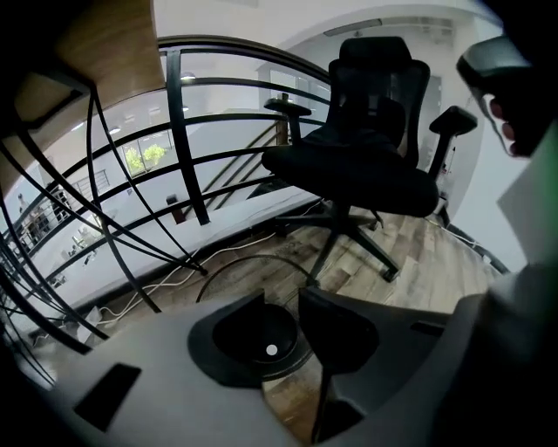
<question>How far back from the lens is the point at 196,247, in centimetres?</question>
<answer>about 58.0 centimetres</answer>
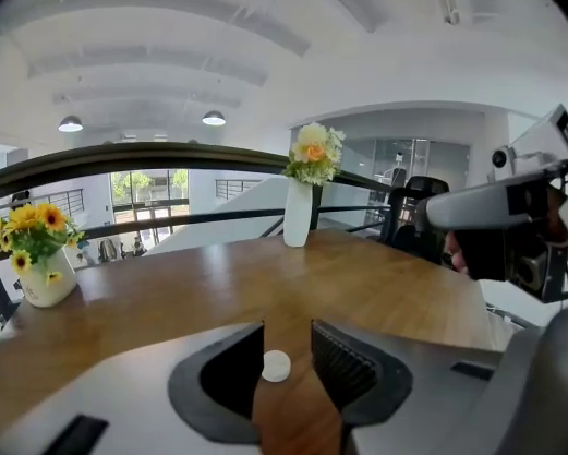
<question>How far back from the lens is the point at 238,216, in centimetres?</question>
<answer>about 62.9 centimetres</answer>
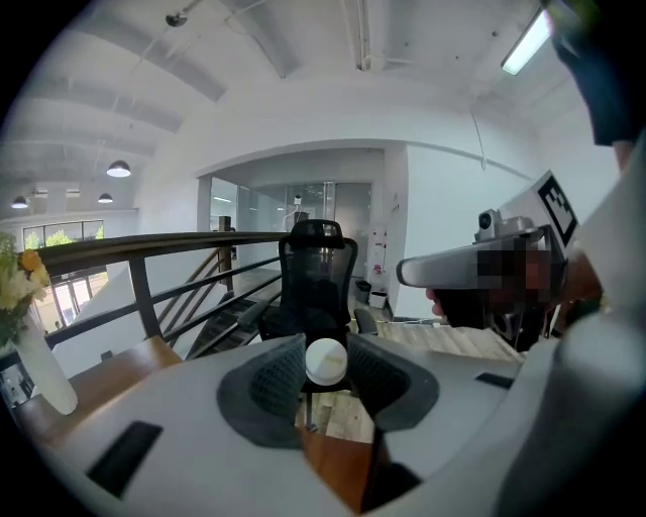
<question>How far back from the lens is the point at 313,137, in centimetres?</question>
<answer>about 153.7 centimetres</answer>
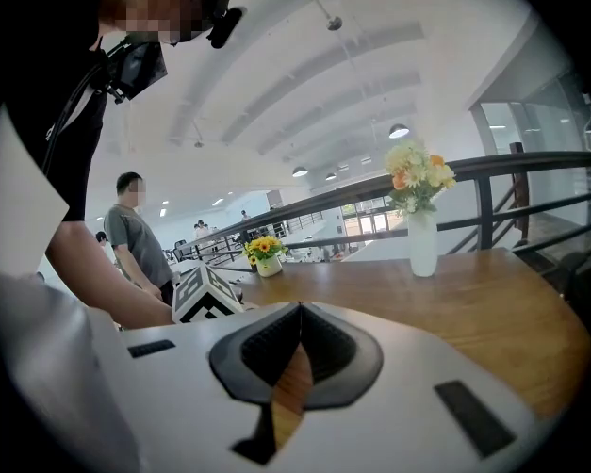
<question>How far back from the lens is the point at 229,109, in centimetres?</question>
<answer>about 243.3 centimetres</answer>
